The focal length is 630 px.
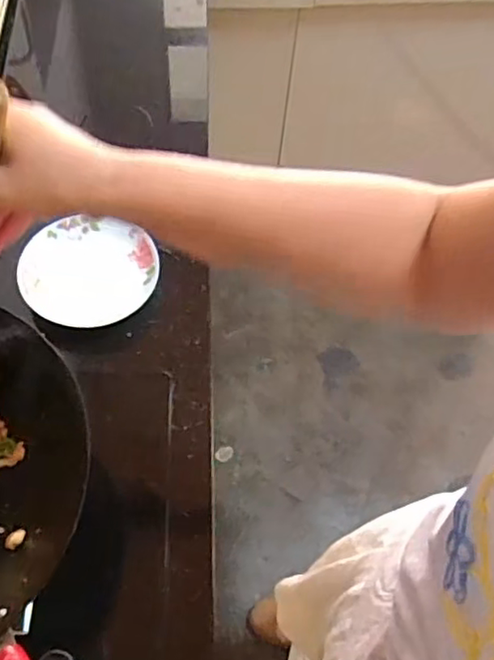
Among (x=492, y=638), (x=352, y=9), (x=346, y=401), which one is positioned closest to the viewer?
(x=492, y=638)

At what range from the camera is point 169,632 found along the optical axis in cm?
123.8

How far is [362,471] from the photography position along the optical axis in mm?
1560

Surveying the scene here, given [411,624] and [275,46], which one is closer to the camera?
[411,624]

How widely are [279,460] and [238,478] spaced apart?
11.6cm

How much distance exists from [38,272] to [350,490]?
1018mm

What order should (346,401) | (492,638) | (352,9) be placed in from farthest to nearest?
(346,401) → (352,9) → (492,638)

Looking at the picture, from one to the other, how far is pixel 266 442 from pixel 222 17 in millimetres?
926

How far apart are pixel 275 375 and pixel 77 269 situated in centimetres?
91.4

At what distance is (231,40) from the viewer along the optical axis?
1.355m

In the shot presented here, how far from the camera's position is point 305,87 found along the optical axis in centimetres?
156.7

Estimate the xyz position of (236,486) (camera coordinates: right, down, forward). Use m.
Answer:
(-0.025, 0.375, 1.481)

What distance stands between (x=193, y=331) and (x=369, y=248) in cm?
41.1

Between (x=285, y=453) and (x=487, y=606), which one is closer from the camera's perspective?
(x=487, y=606)

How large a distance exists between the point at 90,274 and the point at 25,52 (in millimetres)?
730

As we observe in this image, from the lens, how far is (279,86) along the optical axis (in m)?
1.560

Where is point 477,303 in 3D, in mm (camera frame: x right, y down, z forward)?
(142, -15, 409)

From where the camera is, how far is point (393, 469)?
158.7 centimetres

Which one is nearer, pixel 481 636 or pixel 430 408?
pixel 481 636

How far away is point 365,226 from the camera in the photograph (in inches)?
16.41

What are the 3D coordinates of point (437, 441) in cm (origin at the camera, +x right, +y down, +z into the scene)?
(47.8, 28.6, 161.9)

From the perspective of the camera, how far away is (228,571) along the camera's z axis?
136.0cm

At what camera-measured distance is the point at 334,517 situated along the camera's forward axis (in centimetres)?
149.0
